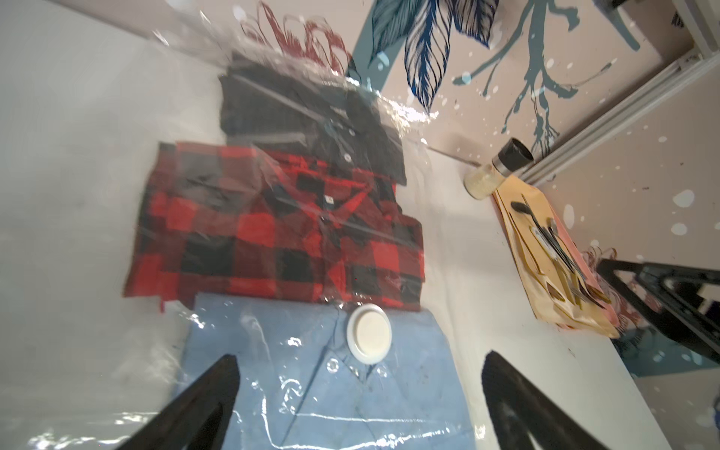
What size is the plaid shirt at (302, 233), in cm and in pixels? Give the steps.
Real size ≈ 32.0 cm
Edges: (138, 221), (422, 243)
Size in pixels = √((422 − 138)² + (243 − 221)²) = 285 px
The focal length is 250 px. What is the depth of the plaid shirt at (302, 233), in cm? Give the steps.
Distance from the camera = focal length × real size / size in pixels = 250 × 32.0 / 285 = 28.1 cm
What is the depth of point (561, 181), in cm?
74.0
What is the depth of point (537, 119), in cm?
66.6
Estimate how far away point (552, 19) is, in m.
0.48
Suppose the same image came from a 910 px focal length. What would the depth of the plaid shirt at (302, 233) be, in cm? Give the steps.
Distance from the camera = focal length × real size / size in pixels = 910 × 32.0 / 285 = 102.2 cm
